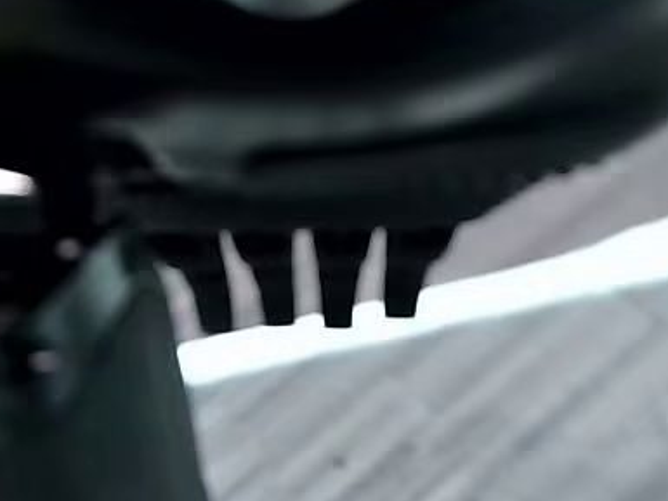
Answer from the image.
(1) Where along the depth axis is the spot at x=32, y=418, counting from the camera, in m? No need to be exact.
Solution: 0.07
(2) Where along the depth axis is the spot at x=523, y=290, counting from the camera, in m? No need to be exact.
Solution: 0.70
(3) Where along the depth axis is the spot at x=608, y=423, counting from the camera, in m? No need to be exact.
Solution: 0.58
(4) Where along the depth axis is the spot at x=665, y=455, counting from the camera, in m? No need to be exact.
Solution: 0.55
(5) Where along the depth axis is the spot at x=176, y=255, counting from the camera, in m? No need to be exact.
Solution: 0.11
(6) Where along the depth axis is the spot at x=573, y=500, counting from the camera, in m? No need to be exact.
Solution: 0.54
